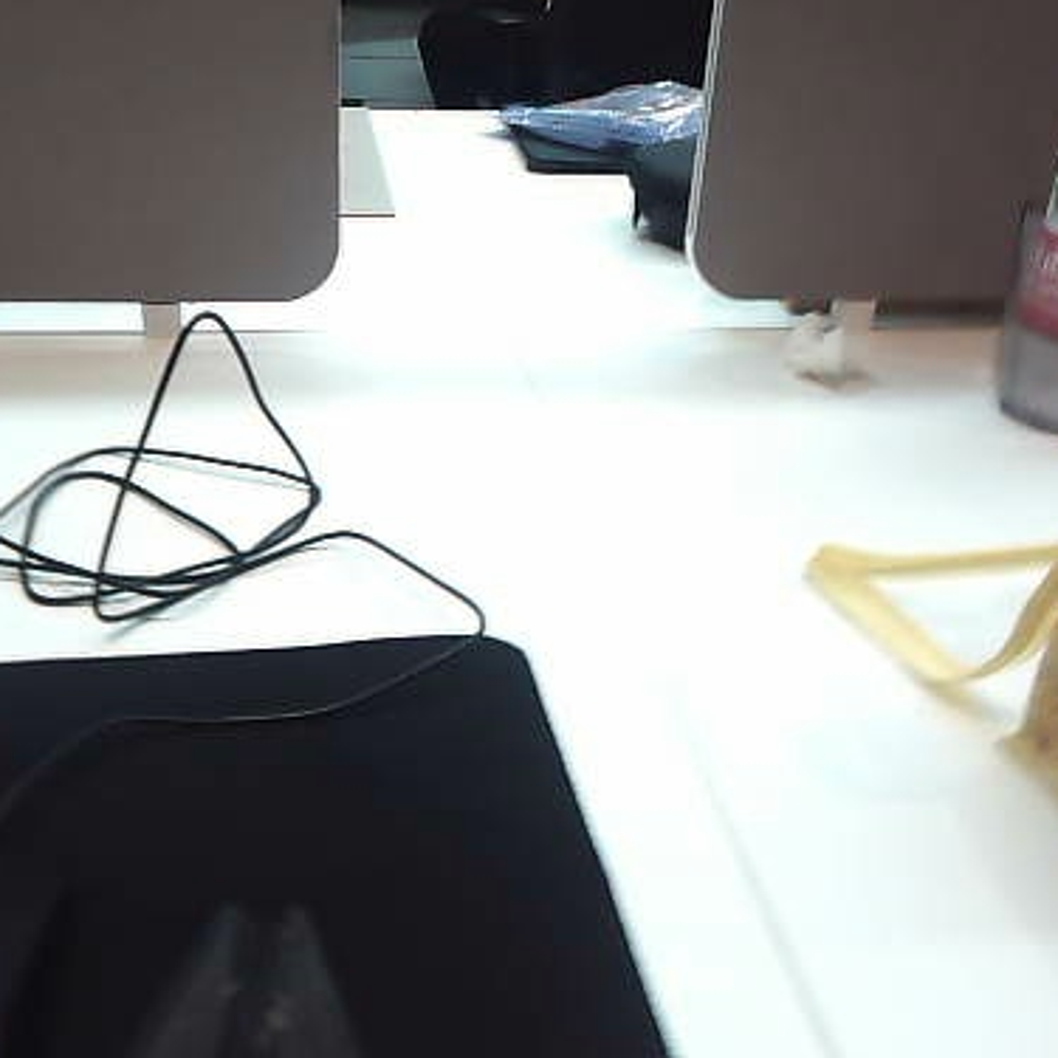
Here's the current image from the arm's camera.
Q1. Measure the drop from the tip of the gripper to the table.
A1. The fingertips are 175 millimeters off the table.

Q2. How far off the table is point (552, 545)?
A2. Measured up from the table, point (552, 545) is at 0 millimeters.

